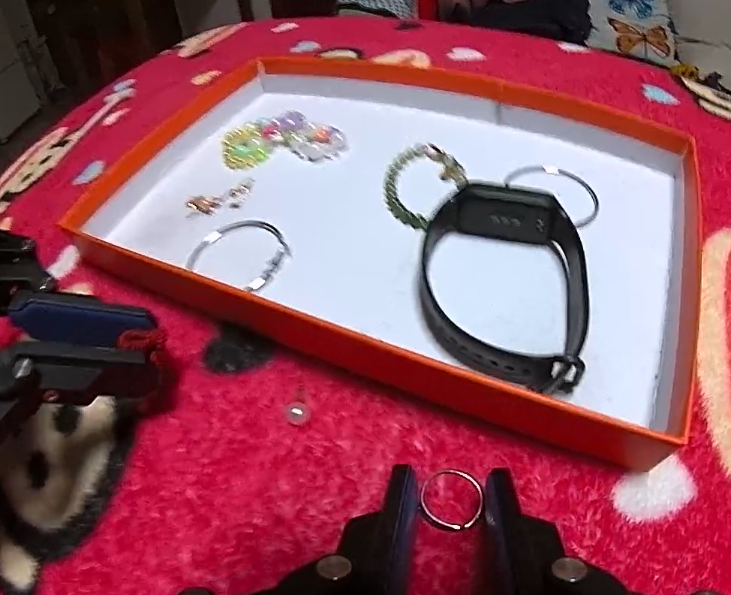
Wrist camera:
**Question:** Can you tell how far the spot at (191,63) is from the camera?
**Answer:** About 46.7 cm.

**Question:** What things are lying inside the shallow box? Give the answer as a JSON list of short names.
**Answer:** ["black fitness band", "green bead bracelet", "silver-coloured bangles", "colourful bead jewellery", "small gold-coloured jewellery"]

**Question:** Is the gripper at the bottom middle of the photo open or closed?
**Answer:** It is partly open, with a ring between its jaws.

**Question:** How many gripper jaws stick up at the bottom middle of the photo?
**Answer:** There are two gripper jaws there.

